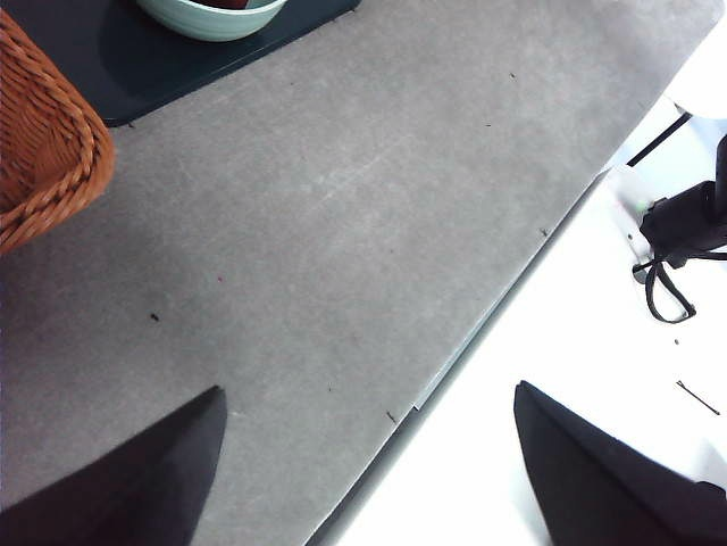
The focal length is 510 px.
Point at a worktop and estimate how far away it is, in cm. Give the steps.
Location: (341, 228)
Edges: (182, 99), (465, 336)
Span in the image = √((465 − 182)² + (336 − 99)²) = 369 px
Real span ≈ 25.5 cm
Depth = focal length × real span ÷ span in the image = 510 × 25.5 ÷ 369 = 35.2 cm
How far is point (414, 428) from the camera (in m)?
0.344
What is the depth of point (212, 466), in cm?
11.4
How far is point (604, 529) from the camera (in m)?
0.083
